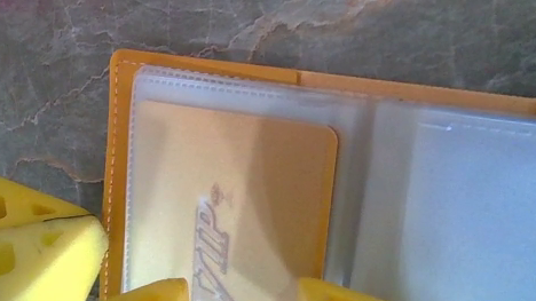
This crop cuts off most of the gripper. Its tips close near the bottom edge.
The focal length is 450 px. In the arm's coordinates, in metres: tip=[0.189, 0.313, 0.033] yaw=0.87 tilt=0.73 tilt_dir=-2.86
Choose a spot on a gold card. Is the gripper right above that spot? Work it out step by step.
Gold card: at (231, 205)
Going straight down, the gripper lands at: (268, 284)
Offset right in the picture ≈ -0.009 m
Offset up in the picture ≈ 0.017 m
Picture right, in the arm's axes = (cos(yaw), sin(yaw)) = (cos(0.87), sin(0.87)) = (0.645, 0.764)
Picture up, in the arm's axes = (-sin(yaw), cos(yaw)) = (-0.764, 0.645)
Move = offset right · picture right + offset up · picture up = -0.009 · (0.645, 0.764) + 0.017 · (-0.764, 0.645) = (-0.019, 0.004) m
New position = tip + move = (0.189, 0.313) + (-0.019, 0.004) = (0.170, 0.317) m
Distance to move = √((-0.019)² + 0.004²) = 0.019 m
Lined up (within 0.02 m)? 0.019 < 0.02, so yes
